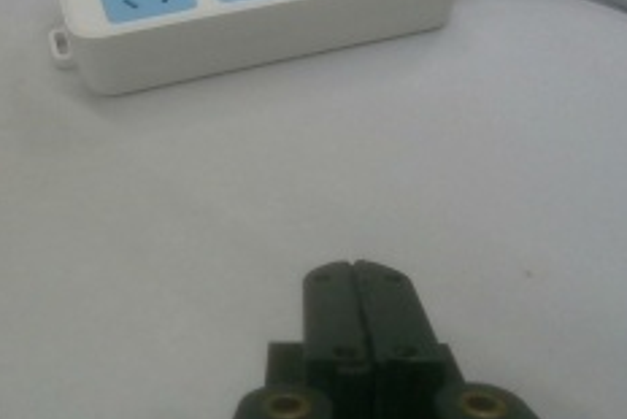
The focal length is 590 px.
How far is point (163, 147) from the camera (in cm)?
22.3
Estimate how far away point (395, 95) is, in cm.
24.4
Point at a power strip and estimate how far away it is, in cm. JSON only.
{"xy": [182, 12], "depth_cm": 22.1}
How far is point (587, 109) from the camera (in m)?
0.244
